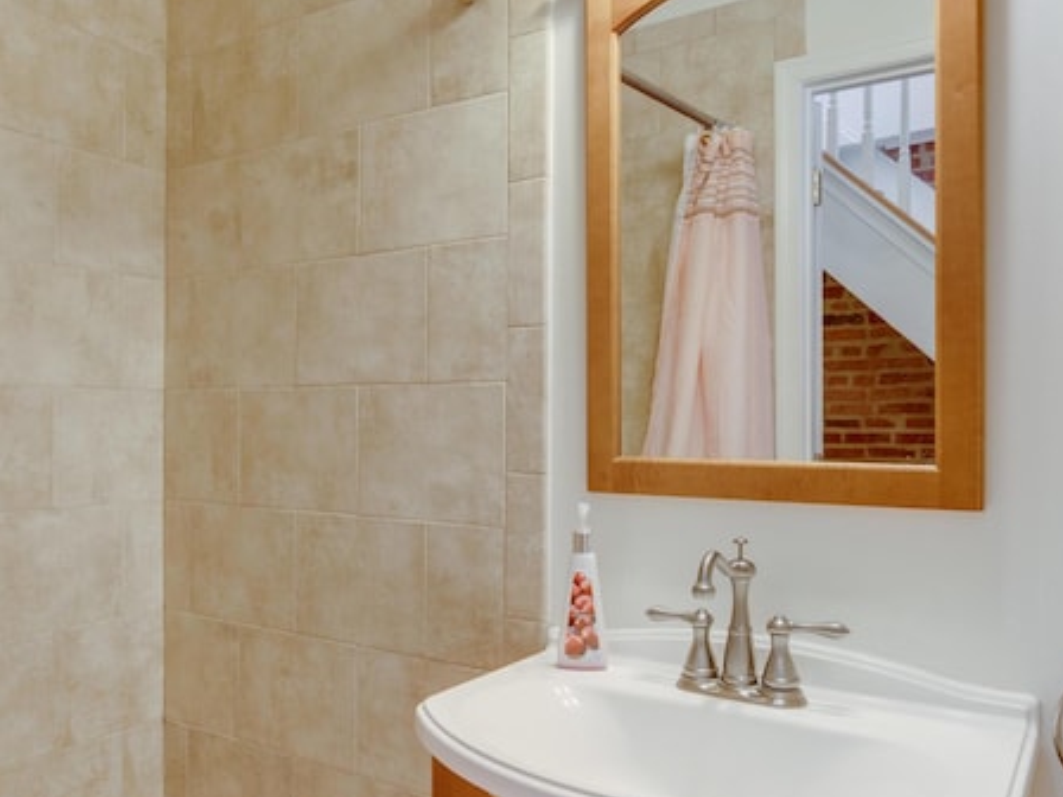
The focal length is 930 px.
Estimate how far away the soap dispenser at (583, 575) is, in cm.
131.8
